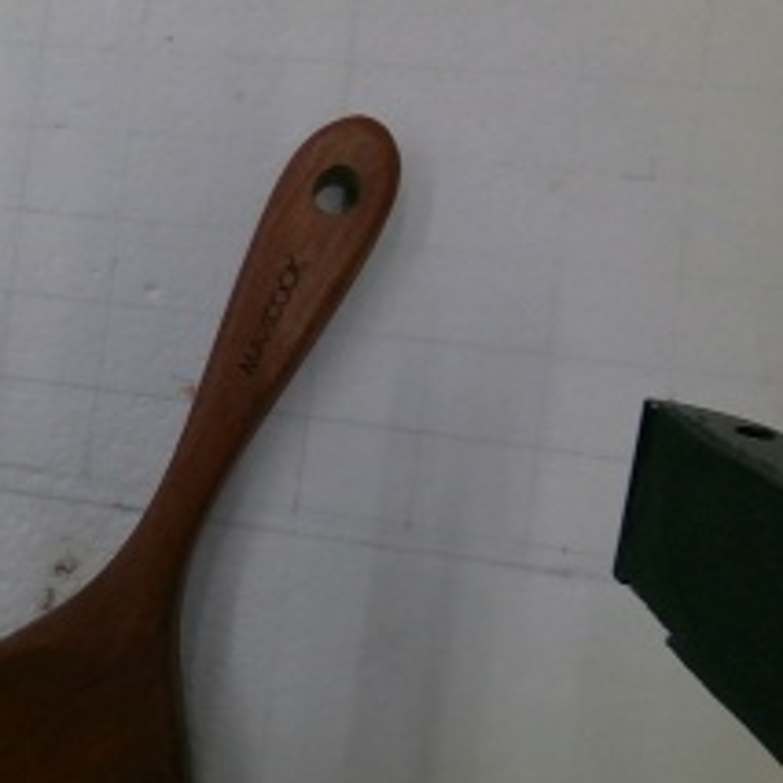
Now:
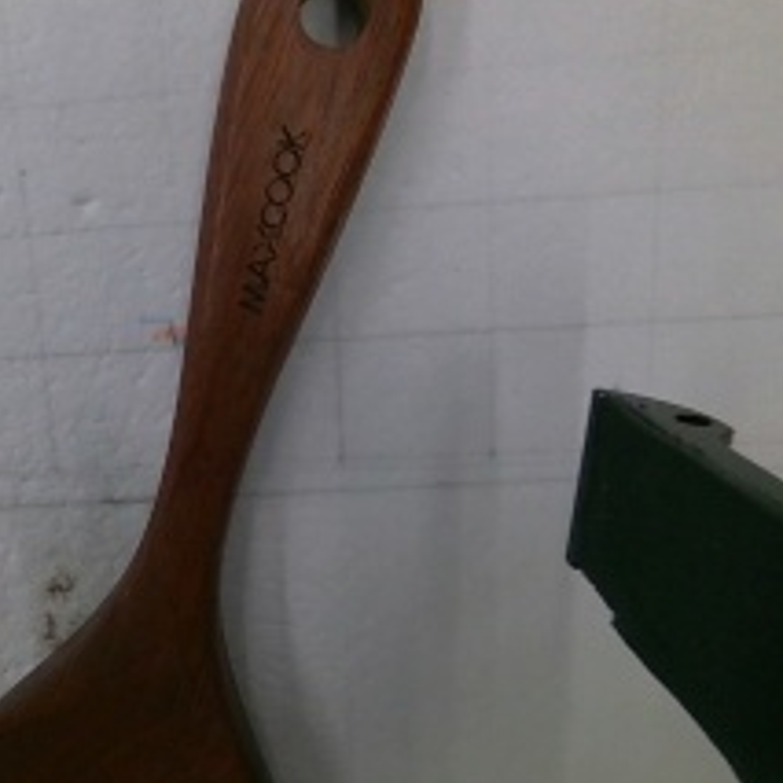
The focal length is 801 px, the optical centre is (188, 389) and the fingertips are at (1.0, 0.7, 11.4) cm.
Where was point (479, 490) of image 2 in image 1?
[393, 553]
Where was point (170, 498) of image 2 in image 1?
[161, 500]
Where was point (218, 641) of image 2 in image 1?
[172, 626]
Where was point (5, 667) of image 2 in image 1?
[6, 625]
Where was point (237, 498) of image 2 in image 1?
[208, 520]
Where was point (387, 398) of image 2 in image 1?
[338, 468]
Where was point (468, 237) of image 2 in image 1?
[414, 362]
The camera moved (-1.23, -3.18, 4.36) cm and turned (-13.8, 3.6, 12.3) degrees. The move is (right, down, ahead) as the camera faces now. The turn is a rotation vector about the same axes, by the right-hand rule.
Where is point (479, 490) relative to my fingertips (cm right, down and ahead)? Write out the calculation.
Match in image 1: (393, 553)
Lens distortion: small
Without the rotation = (393, 553) rotated by (13.8, -3.6, -12.3) degrees = (347, 318)
Disparity in y = 318 - 490 = -172 px
Pixels from centre = 318 - 389 = -71 px
Depth = (focal length * move down - pixels from centre * move ahead) / disparity = (801 * (-3.18) - (-71) * 4.36) / (-172) = (-2547.18 - (-309.56)) / (-172) = -2237.62 / (-172) = 13.0 cm
Right of the camera = (x - centre x) * depth / focal length = (479 - 188) * 13.0 / 801 = 4.7 cm
Down from the camera = (y - centre y) * depth / focal length = (490 - 389) * 13.0 / 801 = 1.6 cm
Offset = (right, down, depth) - fingertips = (4.7, 1.6, 13.0) - (1.0, 0.7, 11.4) = (3.7, 0.9, 1.6) cm
If I closed now, would that point be between the fingertips? maybe
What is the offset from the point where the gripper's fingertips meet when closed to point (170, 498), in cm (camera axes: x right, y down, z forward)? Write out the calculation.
Match in image 1: (161, 500)
Lens distortion: small
Without the rotation = (161, 500) rotated by (13.8, -3.6, -12.3) degrees = (114, 316)
Disparity in y = 316 - 498 = -182 px
Pixels from centre = 316 - 389 = -73 px
Depth = (focal length * move down - pixels from centre * move ahead) / disparity = (801 * (-3.18) - (-73) * 4.36) / (-182) = (-2547.18 - (-318.28)) / (-182) = -2228.9 / (-182) = 12.2 cm
Right of the camera = (x - centre x) * depth / focal length = (170 - 188) * 12.2 / 801 = -0.3 cm
Down from the camera = (y - centre y) * depth / focal length = (498 - 389) * 12.2 / 801 = 1.7 cm
Offset = (right, down, depth) - fingertips = (-0.3, 1.7, 12.2) - (1.0, 0.7, 11.4) = (-1.3, 1.0, 0.8) cm
If I closed now, would that point be between the fingertips? maybe
